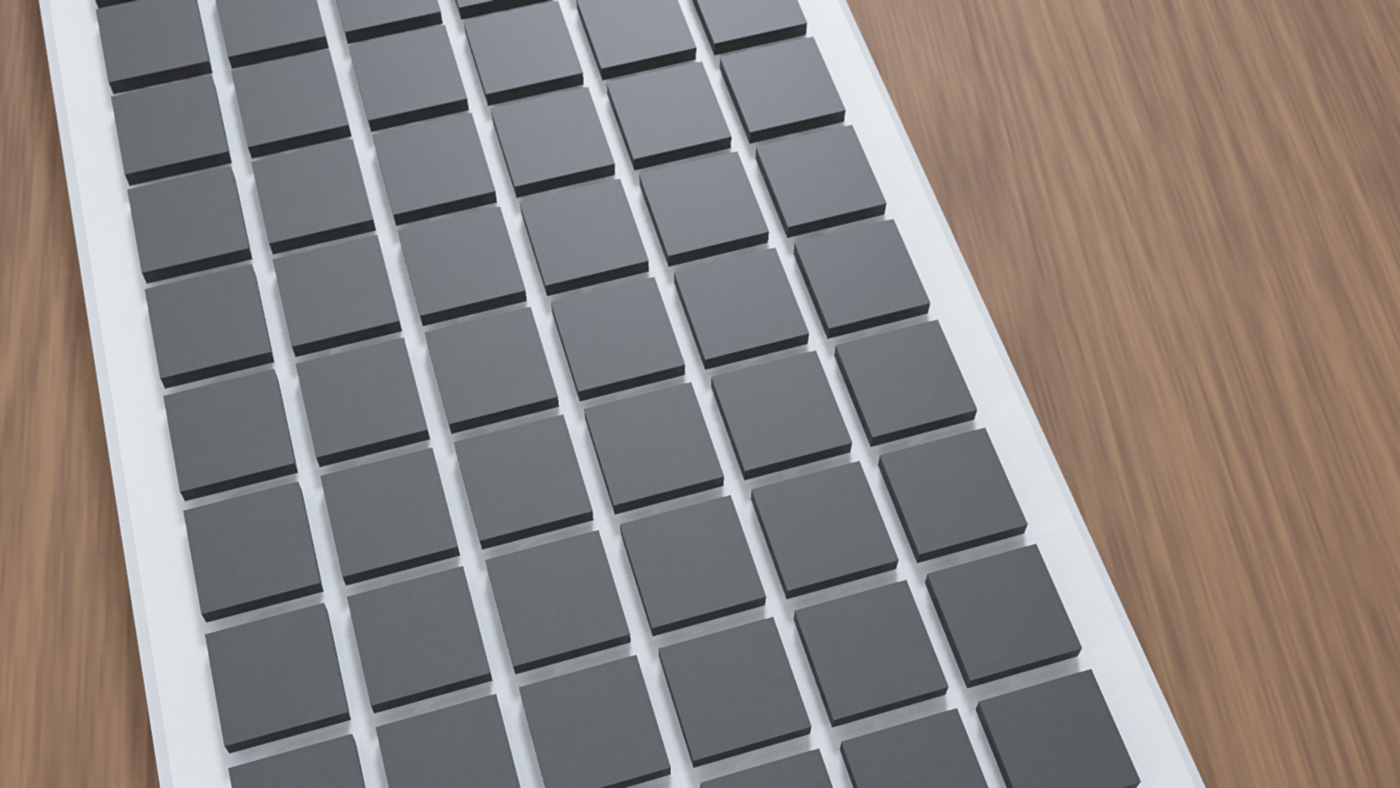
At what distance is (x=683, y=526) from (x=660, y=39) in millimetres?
88

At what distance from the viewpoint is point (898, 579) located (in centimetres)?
24.1

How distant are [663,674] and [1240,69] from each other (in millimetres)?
155

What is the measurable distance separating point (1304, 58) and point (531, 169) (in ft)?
0.456

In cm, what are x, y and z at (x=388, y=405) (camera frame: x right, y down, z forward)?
(-4.4, 0.2, 25.0)

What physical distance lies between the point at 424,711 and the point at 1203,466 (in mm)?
122

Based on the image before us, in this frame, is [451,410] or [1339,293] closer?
[451,410]

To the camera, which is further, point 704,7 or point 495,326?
point 704,7

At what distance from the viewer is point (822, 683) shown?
23.0 centimetres

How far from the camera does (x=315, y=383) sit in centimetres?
25.1

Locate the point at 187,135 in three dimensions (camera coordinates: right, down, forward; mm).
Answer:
(-80, -40, 273)

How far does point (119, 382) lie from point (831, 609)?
0.108 meters

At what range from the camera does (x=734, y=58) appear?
0.283 meters

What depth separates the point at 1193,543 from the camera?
26.0 centimetres

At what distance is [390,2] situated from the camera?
28.8 centimetres

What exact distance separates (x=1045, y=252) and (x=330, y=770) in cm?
14.0

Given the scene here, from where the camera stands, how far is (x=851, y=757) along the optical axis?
0.738ft

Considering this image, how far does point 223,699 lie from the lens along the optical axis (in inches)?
8.95

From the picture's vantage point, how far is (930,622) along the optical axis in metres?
0.238

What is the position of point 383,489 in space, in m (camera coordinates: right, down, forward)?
(-0.044, 0.013, 0.243)
